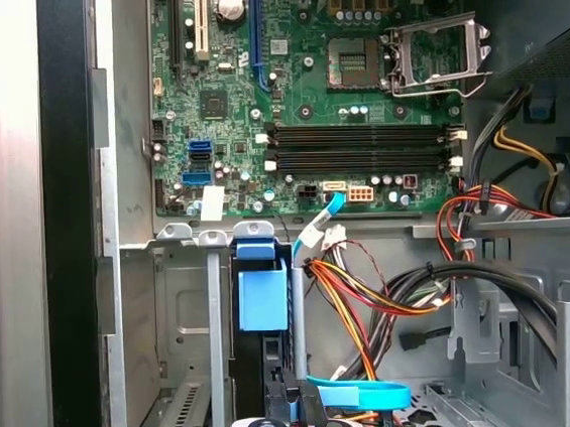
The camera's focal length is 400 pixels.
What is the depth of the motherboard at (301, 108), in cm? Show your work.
Real size ≈ 24.1 cm
Edge pixels: (152, 108), (460, 108)
Size in the image = 460 − 152 = 308 px
Distance = focal length × real size / size in the image = 400 × 24.1 / 308 = 31.3 cm
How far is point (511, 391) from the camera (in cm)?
26.3
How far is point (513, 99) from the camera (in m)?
0.302
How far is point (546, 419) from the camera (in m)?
0.231
